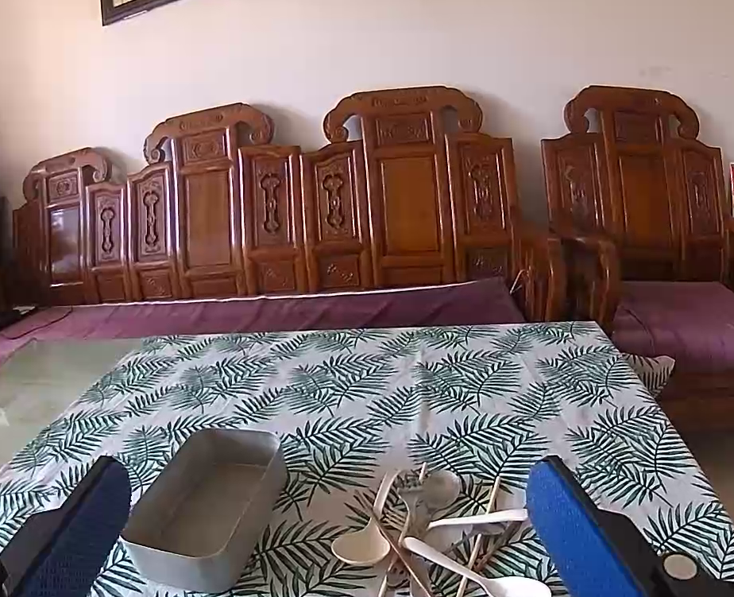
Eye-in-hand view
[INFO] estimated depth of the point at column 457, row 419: 0.7 m.
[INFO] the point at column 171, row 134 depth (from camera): 1.6 m.
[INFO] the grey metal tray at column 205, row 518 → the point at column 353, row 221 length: 1.2 m.
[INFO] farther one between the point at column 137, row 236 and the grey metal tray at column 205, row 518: The point at column 137, row 236.
